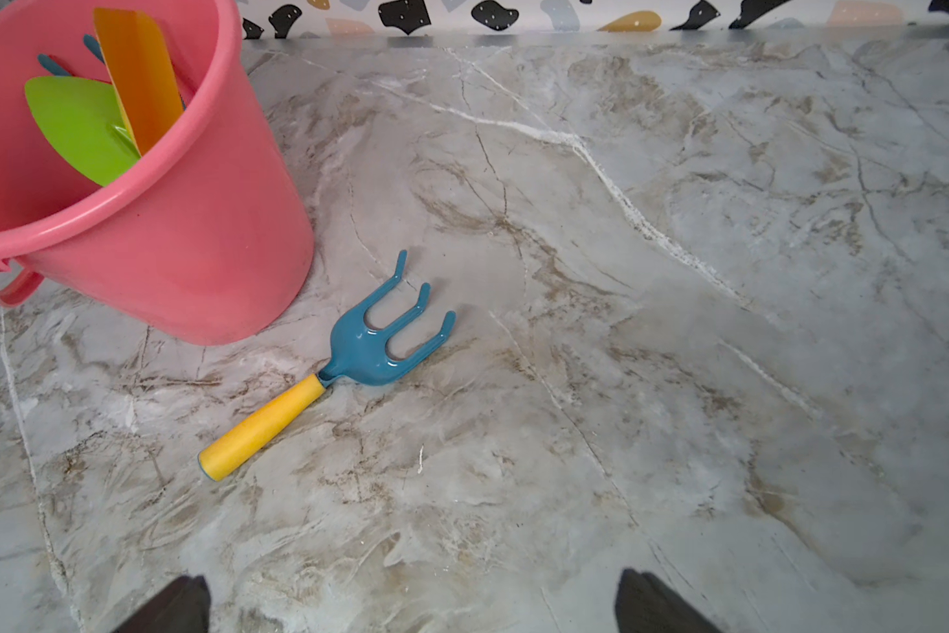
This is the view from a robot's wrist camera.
Question: Which horizontal direction in the frame should the gripper slide to line up with the yellow shovel?
(A) left (B) right
Answer: (A)

Question: Which way must the green spade move to be centred horizontally in the photo, right or left?
(A) left (B) right
Answer: (B)

Question: If the gripper travels 40 centimetres the way it's pointing, do its fingertips stop short of the point level with the green spade?
(A) No (B) Yes
Answer: (A)

